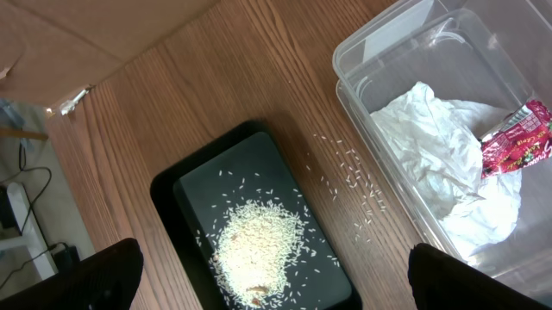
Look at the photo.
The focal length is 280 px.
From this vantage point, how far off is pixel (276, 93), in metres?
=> 0.393
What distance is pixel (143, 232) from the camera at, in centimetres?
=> 42.5
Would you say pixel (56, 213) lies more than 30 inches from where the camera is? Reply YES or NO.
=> YES.
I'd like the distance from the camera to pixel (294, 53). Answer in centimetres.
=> 39.1
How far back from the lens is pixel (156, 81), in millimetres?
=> 434
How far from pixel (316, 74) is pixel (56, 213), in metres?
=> 1.809
